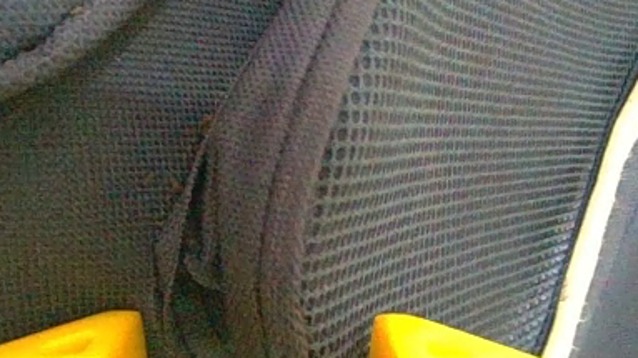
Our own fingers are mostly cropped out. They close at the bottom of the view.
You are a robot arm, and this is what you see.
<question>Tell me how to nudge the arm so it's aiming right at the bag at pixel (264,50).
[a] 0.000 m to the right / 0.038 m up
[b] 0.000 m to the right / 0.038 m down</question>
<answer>a</answer>
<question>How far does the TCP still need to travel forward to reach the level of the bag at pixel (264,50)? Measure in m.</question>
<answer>0.019 m</answer>
